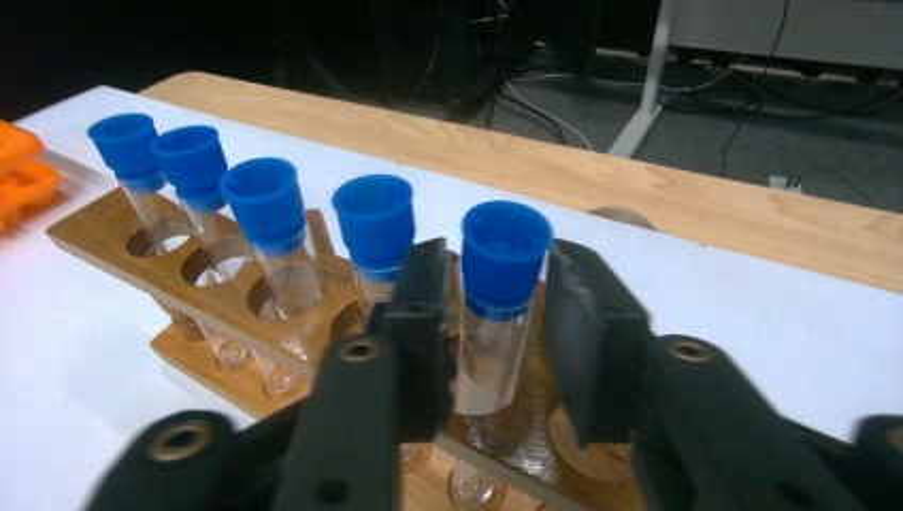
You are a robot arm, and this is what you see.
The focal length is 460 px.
Prompt: Width of the blue cap at pixel 258,186 please. Answer in mm. Format: JSON
Response: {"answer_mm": 14}

Prompt: Estimate the physical length of the blue cap at pixel 258,186 from the picture. Answer in mm. Format: JSON
Response: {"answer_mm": 22}

